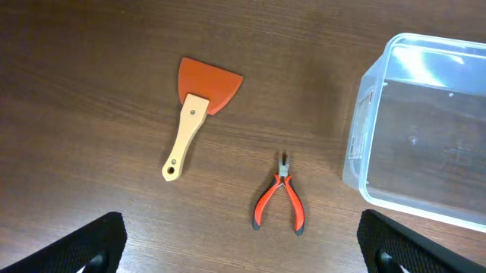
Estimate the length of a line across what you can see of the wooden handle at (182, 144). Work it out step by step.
Physical size ≈ 12.5 cm
Endpoints: (171, 179), (199, 97)
Size in the image = √((199 − 171)² + (179 − 97)²) = 87 px
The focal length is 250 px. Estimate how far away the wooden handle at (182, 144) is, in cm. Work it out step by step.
Distance = focal length × physical size ÷ size in the image = 250 × 12.5 ÷ 87 = 35.9 cm
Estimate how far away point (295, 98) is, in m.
0.363
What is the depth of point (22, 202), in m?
0.384
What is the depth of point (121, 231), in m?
0.094
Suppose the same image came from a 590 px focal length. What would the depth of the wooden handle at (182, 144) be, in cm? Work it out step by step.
Distance = focal length × physical size ÷ size in the image = 590 × 12.5 ÷ 87 = 84.8 cm
